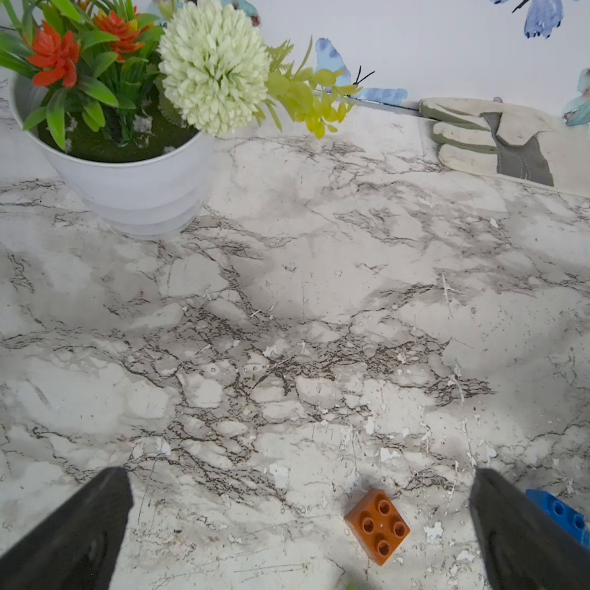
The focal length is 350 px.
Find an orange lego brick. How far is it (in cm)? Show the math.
Pixel: (381, 530)
Edge pixels: (359, 540), (399, 512)
Size in pixels = √((399 - 359)² + (540 - 512)²) = 49 px
Real size ≈ 3.3 cm
Distance = focal length · real size / size in pixels = 350 · 3.3 / 49 = 23.6 cm
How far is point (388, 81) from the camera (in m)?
0.452
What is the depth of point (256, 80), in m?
0.206
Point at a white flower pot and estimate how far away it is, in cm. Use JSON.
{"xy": [149, 196], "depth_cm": 24.5}
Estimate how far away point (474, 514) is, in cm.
9.1
